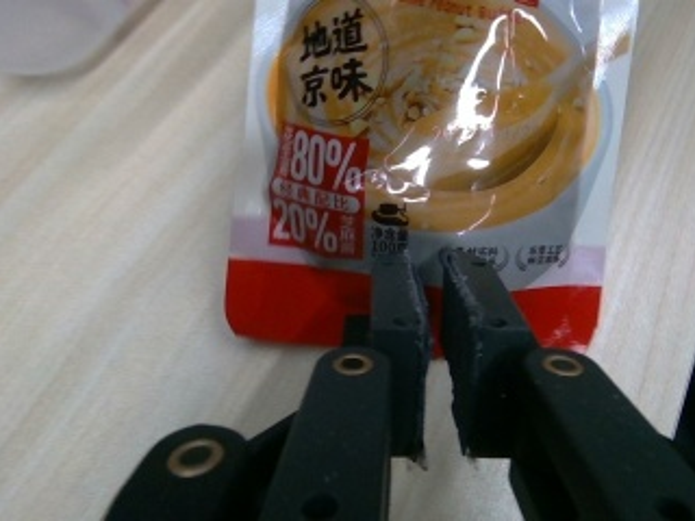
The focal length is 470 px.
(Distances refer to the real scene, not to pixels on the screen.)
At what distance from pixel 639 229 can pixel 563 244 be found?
48 millimetres

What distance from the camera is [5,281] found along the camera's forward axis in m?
0.132

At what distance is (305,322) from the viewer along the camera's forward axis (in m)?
0.117

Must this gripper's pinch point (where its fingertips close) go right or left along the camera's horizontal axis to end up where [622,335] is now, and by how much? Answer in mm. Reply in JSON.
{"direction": "right", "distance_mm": 57}

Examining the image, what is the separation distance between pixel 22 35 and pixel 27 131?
0.113 ft

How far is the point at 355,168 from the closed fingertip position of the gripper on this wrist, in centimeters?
3.5

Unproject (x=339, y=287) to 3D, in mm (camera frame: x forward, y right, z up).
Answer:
(103, -1, -6)

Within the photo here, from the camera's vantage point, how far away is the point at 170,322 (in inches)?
5.02

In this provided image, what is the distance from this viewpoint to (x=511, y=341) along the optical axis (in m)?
0.073

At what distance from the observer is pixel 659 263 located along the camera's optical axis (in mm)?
131

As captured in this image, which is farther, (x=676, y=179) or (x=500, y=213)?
(x=676, y=179)

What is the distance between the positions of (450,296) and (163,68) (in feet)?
0.399

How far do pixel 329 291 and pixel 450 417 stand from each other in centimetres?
4.3

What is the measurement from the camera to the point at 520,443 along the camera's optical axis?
7.2 cm

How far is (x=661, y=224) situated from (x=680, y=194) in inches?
0.53

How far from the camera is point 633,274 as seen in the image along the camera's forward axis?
0.130 metres

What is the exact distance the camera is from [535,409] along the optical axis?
64 millimetres

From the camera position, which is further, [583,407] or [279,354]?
[279,354]

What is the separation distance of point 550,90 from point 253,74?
0.207 feet

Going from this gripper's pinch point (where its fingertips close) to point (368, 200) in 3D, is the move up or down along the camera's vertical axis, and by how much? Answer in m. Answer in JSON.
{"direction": "up", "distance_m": 0.021}

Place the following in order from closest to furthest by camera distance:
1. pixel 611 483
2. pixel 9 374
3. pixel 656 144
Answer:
pixel 611 483 < pixel 9 374 < pixel 656 144

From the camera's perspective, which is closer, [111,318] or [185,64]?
[111,318]

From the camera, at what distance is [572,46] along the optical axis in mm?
95

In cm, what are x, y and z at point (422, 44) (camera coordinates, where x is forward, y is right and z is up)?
(11.2, 1.8, 5.2)

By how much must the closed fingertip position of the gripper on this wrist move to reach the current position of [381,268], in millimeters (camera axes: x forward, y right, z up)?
(-17, -12, 6)

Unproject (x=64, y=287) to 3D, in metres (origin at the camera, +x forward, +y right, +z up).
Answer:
(0.131, -0.075, -0.007)

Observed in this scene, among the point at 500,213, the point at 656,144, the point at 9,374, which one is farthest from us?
the point at 656,144
